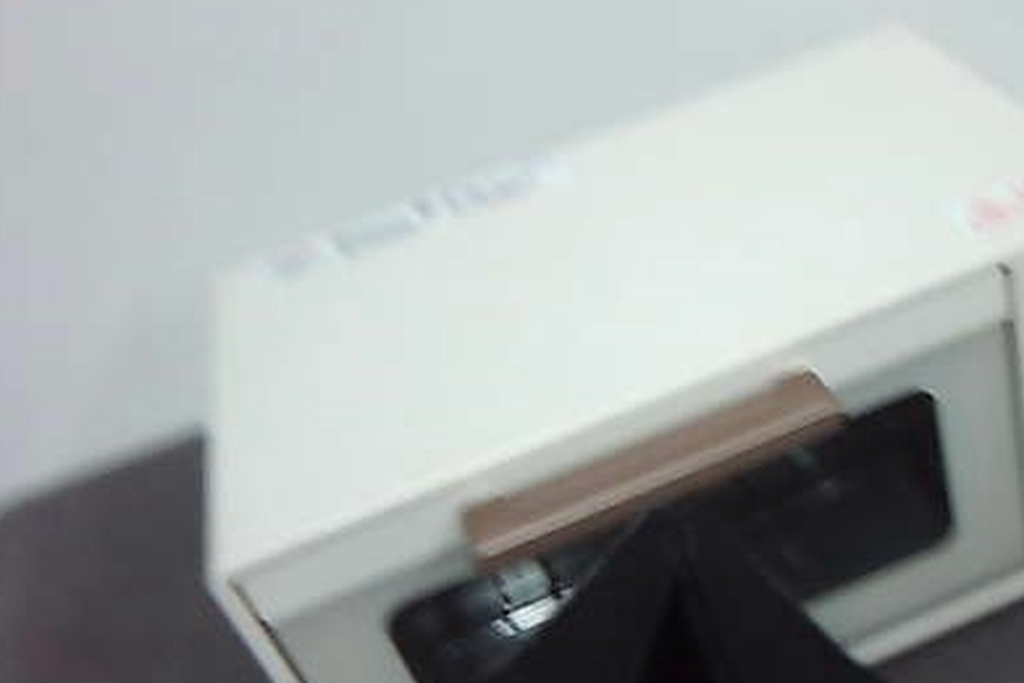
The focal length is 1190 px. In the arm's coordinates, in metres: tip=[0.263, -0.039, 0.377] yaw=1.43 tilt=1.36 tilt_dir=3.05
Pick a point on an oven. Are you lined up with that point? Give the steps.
Oven: pixel (605, 277)
Going straight down, the gripper lands: below the image
Gap right in the image ≈ -0.064 m
Gap up in the image ≈ 0.319 m
Image right, in the arm's axes = (cos(yaw), sin(yaw)) = (cos(1.43), sin(1.43)) = (0.140, 0.990)
Image up, in the arm's axes = (-sin(yaw), cos(yaw)) = (-0.990, 0.140)
Move = gap right * image right + gap up * image up = -0.064 * (0.140, 0.990) + 0.319 * (-0.990, 0.140) = (-0.325, -0.019) m
Goal = tip + move = (0.263, -0.039) + (-0.325, -0.019) = (-0.062, -0.058) m
Distance to move = sqrt((-0.325)^2 + (-0.019)^2) = 0.326 m
Lined up (within 0.02 m)? 0.326 >= 0.02, so no
